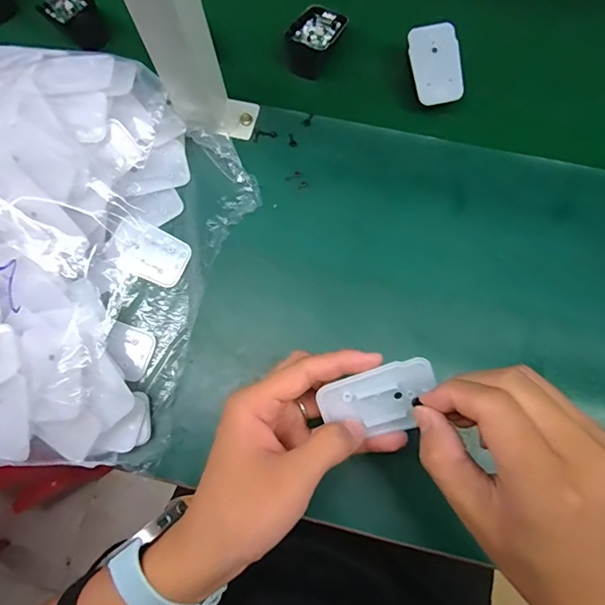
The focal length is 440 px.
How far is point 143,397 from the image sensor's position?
0.358 m

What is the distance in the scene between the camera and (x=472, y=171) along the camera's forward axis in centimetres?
39.5

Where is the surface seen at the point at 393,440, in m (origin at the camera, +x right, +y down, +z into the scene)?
(0.055, 0.083, 0.266)

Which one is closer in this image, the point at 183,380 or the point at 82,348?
the point at 82,348

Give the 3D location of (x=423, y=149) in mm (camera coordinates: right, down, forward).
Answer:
(109, -138, 398)

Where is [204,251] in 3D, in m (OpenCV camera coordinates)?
(-0.086, -0.044, 0.385)

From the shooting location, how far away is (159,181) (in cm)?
39.8

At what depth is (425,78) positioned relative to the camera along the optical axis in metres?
0.407

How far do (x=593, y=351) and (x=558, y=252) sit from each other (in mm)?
88

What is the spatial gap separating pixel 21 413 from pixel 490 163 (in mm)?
435

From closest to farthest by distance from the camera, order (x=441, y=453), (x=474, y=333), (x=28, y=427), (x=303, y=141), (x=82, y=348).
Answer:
1. (x=441, y=453)
2. (x=82, y=348)
3. (x=28, y=427)
4. (x=474, y=333)
5. (x=303, y=141)

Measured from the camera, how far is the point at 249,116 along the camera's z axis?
419 millimetres

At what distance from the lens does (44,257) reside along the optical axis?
0.307 metres

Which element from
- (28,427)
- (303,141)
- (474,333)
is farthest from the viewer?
(303,141)

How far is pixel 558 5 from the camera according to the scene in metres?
0.646

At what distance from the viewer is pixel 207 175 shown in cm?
40.6

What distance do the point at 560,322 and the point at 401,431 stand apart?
19.8 centimetres

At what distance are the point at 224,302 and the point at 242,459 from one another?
6.45 inches

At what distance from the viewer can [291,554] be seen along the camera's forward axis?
408 millimetres

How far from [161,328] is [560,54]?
0.705 meters

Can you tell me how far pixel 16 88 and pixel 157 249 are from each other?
0.164 m

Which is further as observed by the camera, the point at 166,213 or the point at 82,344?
the point at 166,213

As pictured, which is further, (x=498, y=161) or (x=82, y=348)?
(x=498, y=161)
